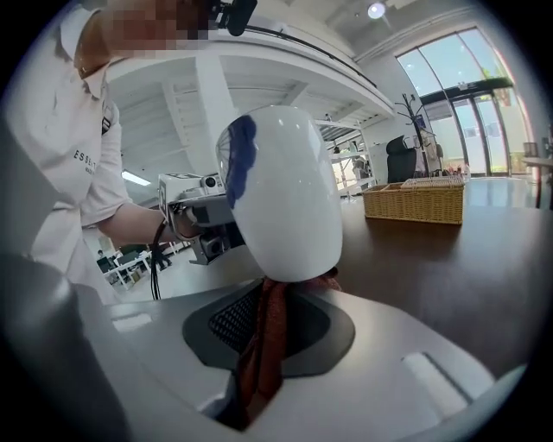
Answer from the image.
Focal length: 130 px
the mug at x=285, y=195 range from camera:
69 millimeters
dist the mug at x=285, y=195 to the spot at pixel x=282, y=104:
3029 millimeters
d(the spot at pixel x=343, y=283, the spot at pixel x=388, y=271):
84 millimeters
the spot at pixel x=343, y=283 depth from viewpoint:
194 millimeters
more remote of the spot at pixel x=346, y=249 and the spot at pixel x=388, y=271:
the spot at pixel x=346, y=249
